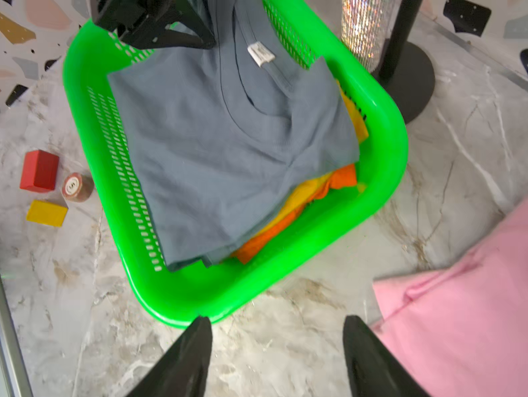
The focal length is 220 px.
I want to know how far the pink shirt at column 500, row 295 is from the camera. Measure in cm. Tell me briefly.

Maybe 21.2 cm.

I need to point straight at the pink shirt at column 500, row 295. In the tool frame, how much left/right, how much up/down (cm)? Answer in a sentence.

Go 20.9 cm to the right and 8.3 cm down.

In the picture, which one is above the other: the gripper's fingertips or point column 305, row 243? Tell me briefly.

In the picture, point column 305, row 243 is above the gripper's fingertips.

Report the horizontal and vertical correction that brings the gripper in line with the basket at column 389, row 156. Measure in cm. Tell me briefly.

8.6 cm to the right and 3.7 cm up.

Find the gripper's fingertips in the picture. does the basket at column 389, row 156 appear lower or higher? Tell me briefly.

In the picture, the basket at column 389, row 156 appears higher than the gripper's fingertips.

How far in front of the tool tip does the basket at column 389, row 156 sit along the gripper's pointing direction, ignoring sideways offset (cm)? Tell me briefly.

About 11.0 cm, forward only.

